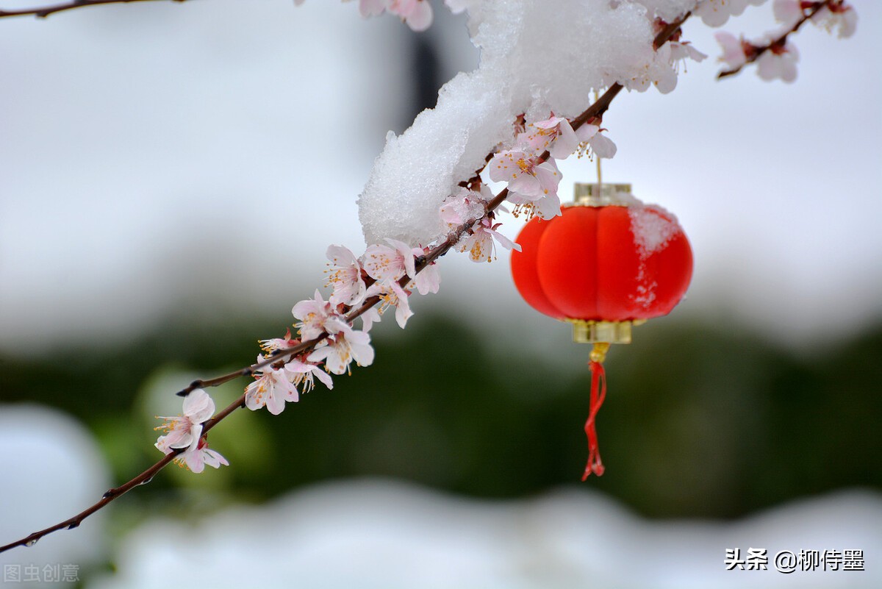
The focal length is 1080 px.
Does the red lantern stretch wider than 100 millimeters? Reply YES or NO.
NO.
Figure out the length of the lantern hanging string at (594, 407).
I'd say 55 millimeters.
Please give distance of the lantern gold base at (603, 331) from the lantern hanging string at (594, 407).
About 30 millimeters.
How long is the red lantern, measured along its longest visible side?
Approximately 109 millimeters.
